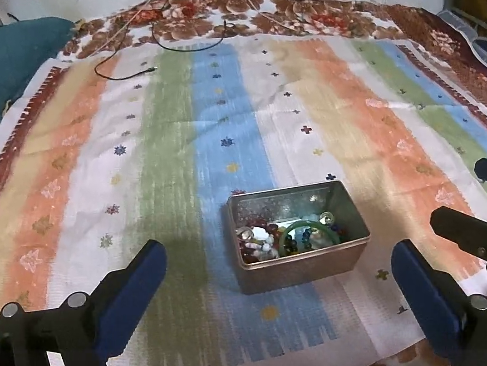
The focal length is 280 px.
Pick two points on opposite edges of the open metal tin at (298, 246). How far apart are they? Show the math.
Actual size ≈ 11.4 cm
Edges: (287, 187), (306, 282)
Apparent size = √((306 - 287)² + (282 - 187)²) = 97 px
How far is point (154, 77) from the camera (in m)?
0.601
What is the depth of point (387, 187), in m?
0.419
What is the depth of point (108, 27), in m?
0.778
